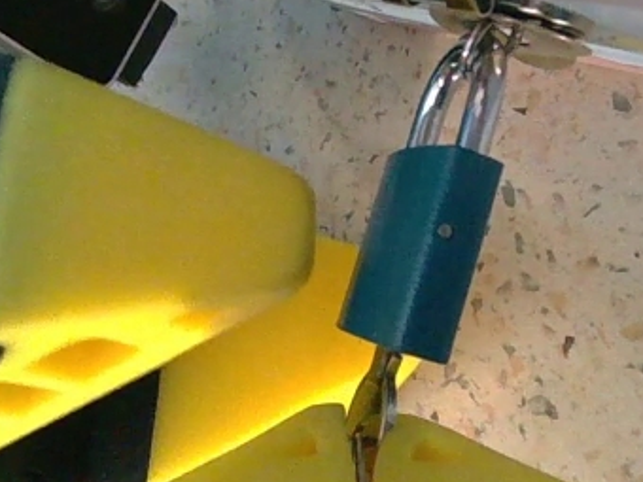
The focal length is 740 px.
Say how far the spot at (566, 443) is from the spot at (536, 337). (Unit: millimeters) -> Close to 18 millimeters.
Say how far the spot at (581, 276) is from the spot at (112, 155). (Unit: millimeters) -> Close to 83 millimeters.
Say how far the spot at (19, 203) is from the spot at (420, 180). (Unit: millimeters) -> Close to 42 millimeters.
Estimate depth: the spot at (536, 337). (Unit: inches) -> Somewhere near 5.2 inches.
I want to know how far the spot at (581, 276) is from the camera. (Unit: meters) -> That's 0.126 meters.
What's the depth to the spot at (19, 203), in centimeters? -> About 7.5 centimeters.
